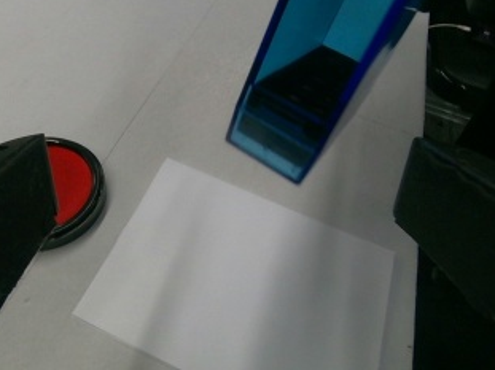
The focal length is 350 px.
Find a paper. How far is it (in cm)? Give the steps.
Position in the image: (236, 286)
Edges: (118, 240), (380, 349)
Span in the image = √((380 - 118)² + (349 - 240)²) = 284 px
Actual span ≈ 14.9 cm
Distance = focal length · actual span / span in the image = 350 · 14.9 / 284 = 18.4 cm
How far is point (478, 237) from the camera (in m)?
0.061
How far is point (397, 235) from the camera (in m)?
0.210
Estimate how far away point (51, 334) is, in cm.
16.7
